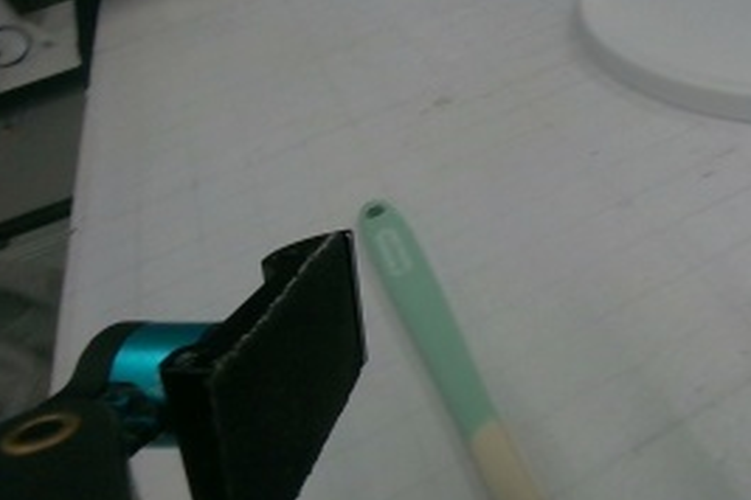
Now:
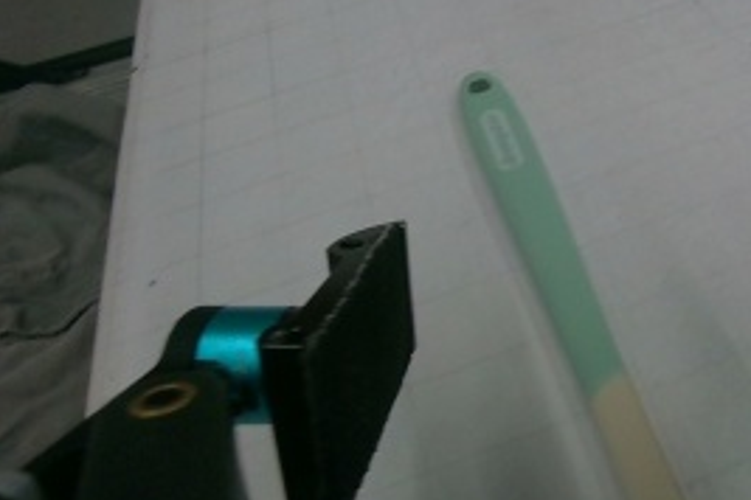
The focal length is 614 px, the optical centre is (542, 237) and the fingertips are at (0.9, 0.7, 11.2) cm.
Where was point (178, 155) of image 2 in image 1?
[115, 300]
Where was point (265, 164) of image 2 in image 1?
[195, 297]
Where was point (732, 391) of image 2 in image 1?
[583, 421]
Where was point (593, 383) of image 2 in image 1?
[473, 431]
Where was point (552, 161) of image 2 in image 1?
[437, 264]
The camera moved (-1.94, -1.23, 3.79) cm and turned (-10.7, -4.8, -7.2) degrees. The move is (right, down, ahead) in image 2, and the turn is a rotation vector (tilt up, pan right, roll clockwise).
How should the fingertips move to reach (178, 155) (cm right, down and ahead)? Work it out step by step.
Same point in image 1: (115, 300)
Lens distortion: small
Corrected for the turn = (115, 300) rotated by (10.7, 4.8, 7.2) degrees = (188, 136)
Shift in y = 136 − 155 = -19 px
Pixels from centre = 136 − 237 = -101 px
Depth = (focal length × move down − pixels from centre × move ahead) / shift = (614 × (-1.23) − (-101) × 3.79) / (-19) = (-755.22 − (-382.79)) / (-19) = -372.43 / (-19) = 19.6 cm
Right of the camera = (x − centre x) × depth / focal length = (178 − 542) × 19.6 / 614 = -11.6 cm
Down from the camera = (y − centre y) × depth / focal length = (155 − 237) × 19.6 / 614 = -2.6 cm
From the fingertips = (right, down, depth) − fingertips = (-11.6, -2.6, 19.6) − (0.9, 0.7, 11.2) = (-12.5, -3.3, 8.4) cm
Would closing now pinch that exact spot? no
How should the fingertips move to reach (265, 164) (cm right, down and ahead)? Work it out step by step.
Same point in image 1: (195, 297)
Lens distortion: small
Corrected for the turn = (195, 297) rotated by (10.7, 4.8, 7.2) degrees = (261, 143)
Shift in y = 143 − 164 = -21 px
Pixels from centre = 143 − 237 = -94 px
Depth = (focal length × move down − pixels from centre × move ahead) / shift = (614 × (-1.23) − (-94) × 3.79) / (-21) = (-755.22 − (-356.26)) / (-21) = -398.96 / (-21) = 19.0 cm
Right of the camera = (x − centre x) × depth / focal length = (265 − 542) × 19.0 / 614 = -8.6 cm
Down from the camera = (y − centre y) × depth / focal length = (164 − 237) × 19.0 / 614 = -2.3 cm
From the fingertips = (right, down, depth) − fingertips = (-8.6, -2.3, 19.0) − (0.9, 0.7, 11.2) = (-9.5, -3.0, 7.8) cm
Would closing now pinch that exact spot? no
